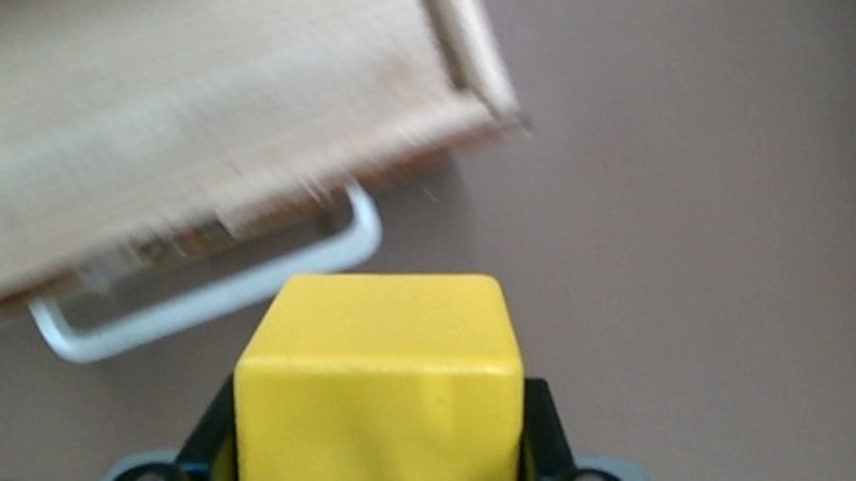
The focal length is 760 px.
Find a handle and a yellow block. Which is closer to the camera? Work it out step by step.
Handle: pixel (356, 242), depth ~ 37.9 cm
Yellow block: pixel (379, 385), depth ~ 13.1 cm
Comparison: 13.1 < 37.9
Answer: yellow block
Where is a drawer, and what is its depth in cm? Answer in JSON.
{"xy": [226, 40], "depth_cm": 39.2}
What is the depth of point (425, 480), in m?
0.132
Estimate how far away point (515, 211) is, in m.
0.526
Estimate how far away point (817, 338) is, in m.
0.543
